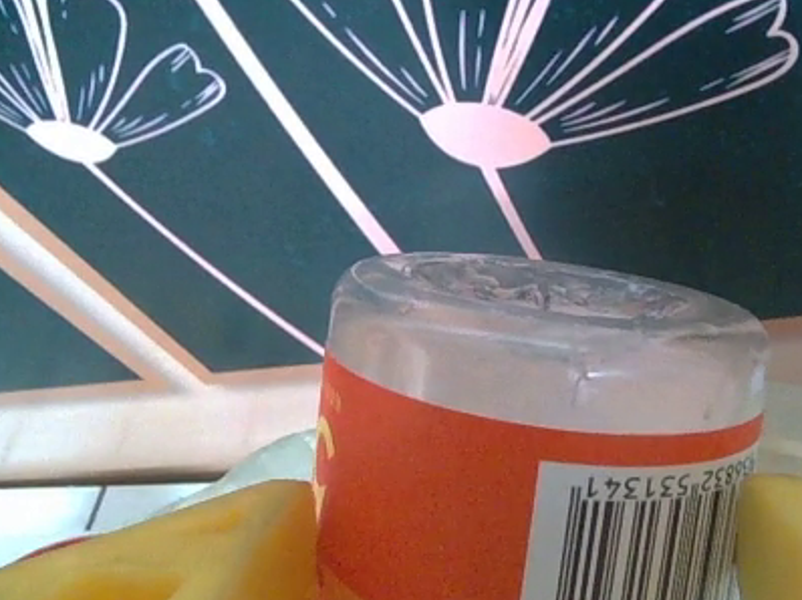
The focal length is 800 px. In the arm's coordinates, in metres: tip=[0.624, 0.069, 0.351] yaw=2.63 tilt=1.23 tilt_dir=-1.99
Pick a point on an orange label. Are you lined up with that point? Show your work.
Orange label: at (440, 522)
Spot straight below the gripper: (526, 521)
Gap right in the image ≈ -0.006 m
Gap up in the image ≈ -0.004 m
Image right, in the arm's axes = (cos(yaw), sin(yaw)) = (cos(2.63), sin(2.63)) = (-0.872, 0.490)
Image up, in the arm's axes = (-sin(yaw), cos(yaw)) = (-0.490, -0.872)
Move = gap right · image right + gap up · image up = -0.006 · (-0.872, 0.490) + (-0.004) · (-0.490, -0.872) = (0.007, 0.001) m
Goal = tip + move = (0.624, 0.069) + (0.007, 0.001) = (0.631, 0.070) m
Distance to move = √(0.007² + 0.001²) = 0.007 m
Lined up (within 0.02 m)? 0.007 < 0.02, so yes
